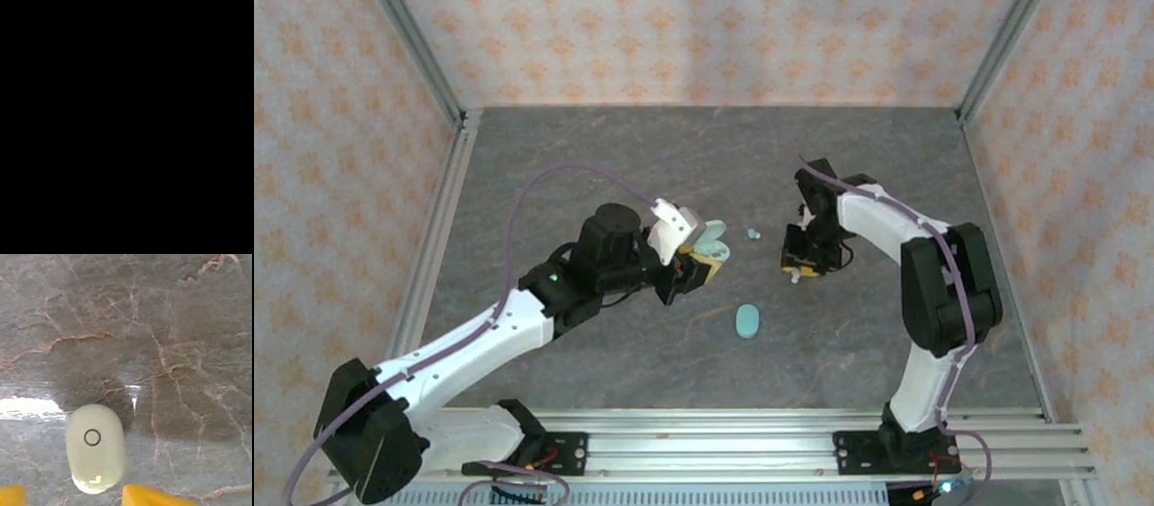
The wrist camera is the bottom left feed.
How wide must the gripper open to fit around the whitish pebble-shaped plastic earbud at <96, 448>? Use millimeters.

16

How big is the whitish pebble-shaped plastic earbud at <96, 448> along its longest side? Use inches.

0.9

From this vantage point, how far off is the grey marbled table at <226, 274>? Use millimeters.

83

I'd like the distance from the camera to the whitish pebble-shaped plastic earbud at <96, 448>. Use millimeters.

98

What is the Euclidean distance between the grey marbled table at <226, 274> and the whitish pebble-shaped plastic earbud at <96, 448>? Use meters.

0.052

